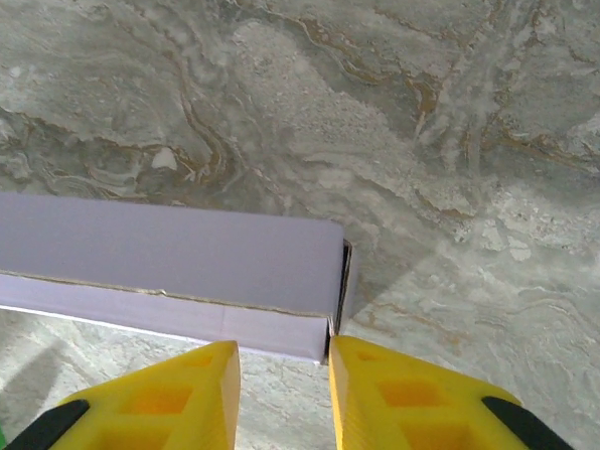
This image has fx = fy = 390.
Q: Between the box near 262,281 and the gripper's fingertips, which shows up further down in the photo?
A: The gripper's fingertips.
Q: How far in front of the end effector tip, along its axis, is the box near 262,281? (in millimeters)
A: 32 millimeters.
